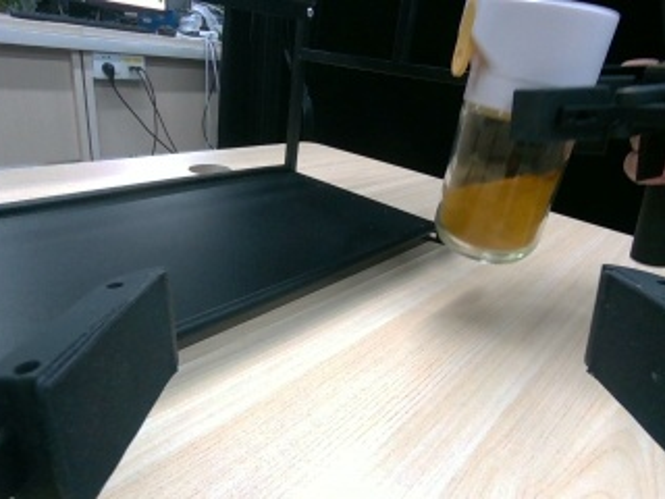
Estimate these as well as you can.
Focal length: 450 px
Query: Do you think point (34,138) or point (549,167) is closer to the camera?
Result: point (549,167)
Query: Between point (381,42) and point (158,479), which is nearer the lens?
Result: point (158,479)
Query: If I'm looking through this camera, how far away is point (582,59) (cm)? No need to be exact. Just the number.
Result: 19
Query: If I'm looking through this camera, how far away is point (364,327) (cm)? No need to be exact. Just the number.
Result: 26
Query: depth from camera for point (173,427)
Answer in cm. No need to be exact. Just the number.
Result: 18
